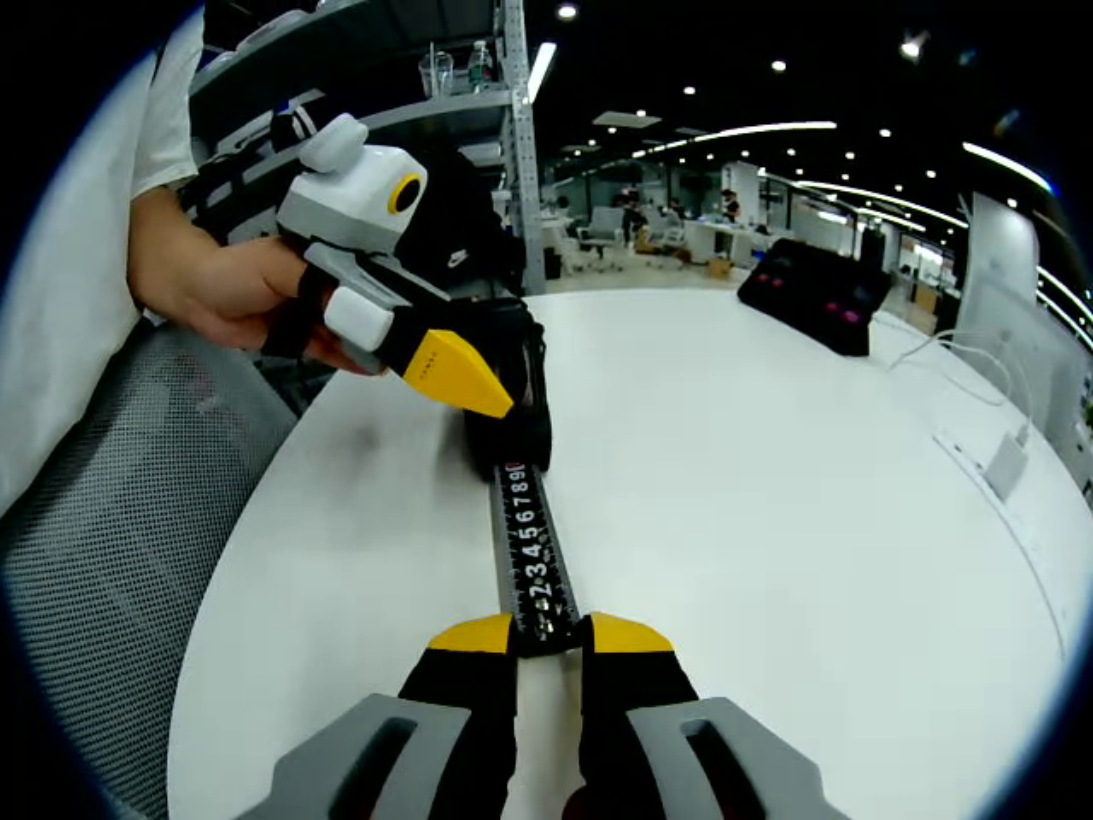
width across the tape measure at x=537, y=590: 0.9 inches
